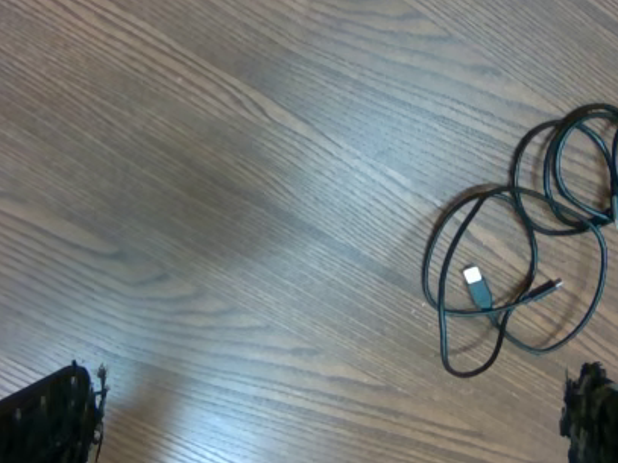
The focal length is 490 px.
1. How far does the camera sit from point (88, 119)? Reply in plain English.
Depth: 38.3 centimeters.
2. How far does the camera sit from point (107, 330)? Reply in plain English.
Depth: 41.0 centimeters.
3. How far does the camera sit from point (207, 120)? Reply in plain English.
Depth: 39.0 centimeters.
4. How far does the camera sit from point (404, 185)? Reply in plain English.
Depth: 41.1 centimeters.
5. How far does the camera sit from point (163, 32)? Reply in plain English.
Depth: 37.7 centimeters.
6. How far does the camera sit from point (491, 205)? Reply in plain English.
Depth: 42.1 centimeters.
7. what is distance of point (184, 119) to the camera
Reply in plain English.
38.8 centimeters.
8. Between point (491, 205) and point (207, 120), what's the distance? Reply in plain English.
Straight line: 24.9 centimeters.
